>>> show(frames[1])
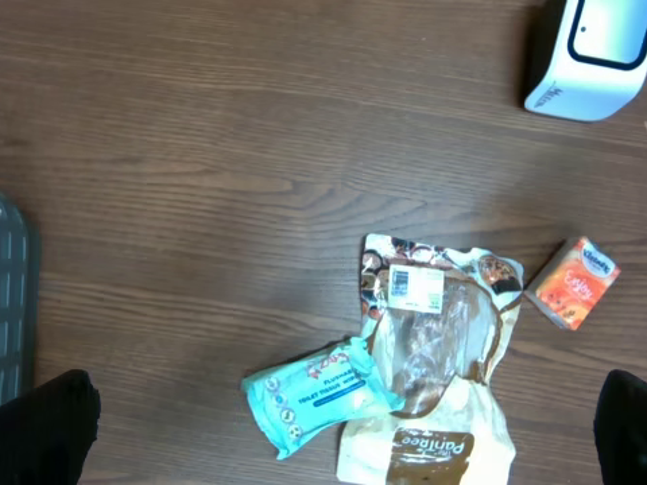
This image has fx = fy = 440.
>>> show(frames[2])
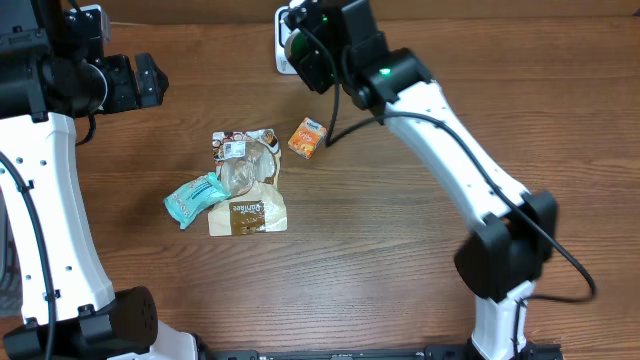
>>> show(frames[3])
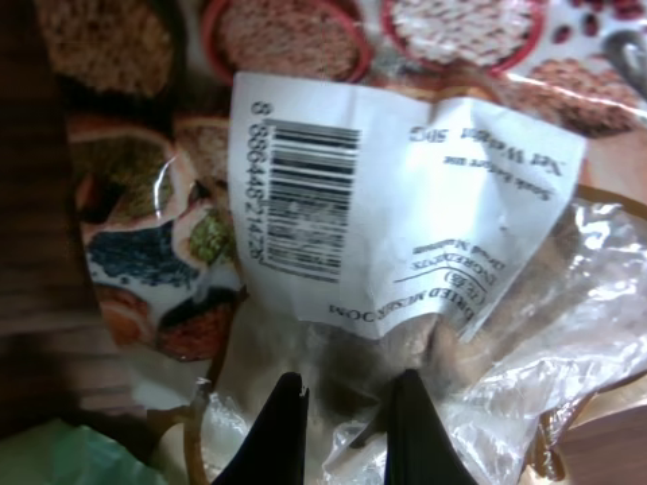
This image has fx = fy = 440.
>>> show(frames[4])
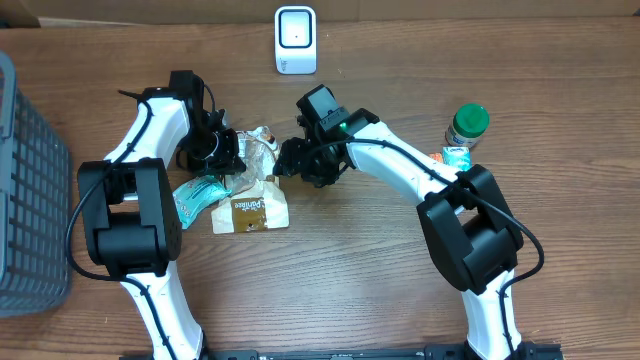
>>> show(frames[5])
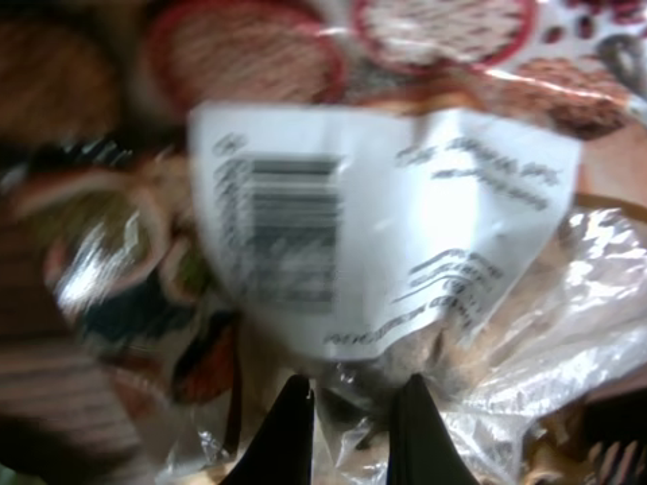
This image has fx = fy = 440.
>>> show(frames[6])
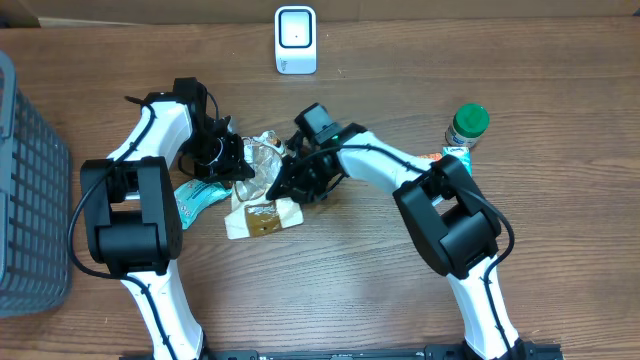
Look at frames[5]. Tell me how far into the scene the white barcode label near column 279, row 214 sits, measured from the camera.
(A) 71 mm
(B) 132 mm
A
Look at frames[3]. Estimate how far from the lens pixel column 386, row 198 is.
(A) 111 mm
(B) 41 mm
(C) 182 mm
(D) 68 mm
D
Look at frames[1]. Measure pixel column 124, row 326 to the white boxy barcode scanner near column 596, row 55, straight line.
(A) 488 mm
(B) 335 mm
A
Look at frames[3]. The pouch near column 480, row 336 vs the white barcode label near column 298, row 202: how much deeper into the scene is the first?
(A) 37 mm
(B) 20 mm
B
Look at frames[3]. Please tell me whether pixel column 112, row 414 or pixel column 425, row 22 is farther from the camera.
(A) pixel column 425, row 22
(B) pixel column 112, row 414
B
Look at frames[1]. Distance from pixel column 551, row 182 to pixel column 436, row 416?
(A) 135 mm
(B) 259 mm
B
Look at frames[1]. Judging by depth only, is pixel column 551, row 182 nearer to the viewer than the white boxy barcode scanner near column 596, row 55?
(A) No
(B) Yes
A
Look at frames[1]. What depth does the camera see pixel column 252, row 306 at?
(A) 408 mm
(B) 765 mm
A
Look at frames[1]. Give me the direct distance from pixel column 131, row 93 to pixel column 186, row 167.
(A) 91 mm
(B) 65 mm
A
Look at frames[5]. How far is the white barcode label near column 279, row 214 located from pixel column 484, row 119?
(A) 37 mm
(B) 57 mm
A
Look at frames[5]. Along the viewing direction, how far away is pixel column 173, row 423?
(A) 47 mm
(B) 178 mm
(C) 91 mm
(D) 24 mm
C
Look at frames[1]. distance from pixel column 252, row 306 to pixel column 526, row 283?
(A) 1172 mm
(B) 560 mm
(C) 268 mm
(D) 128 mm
C
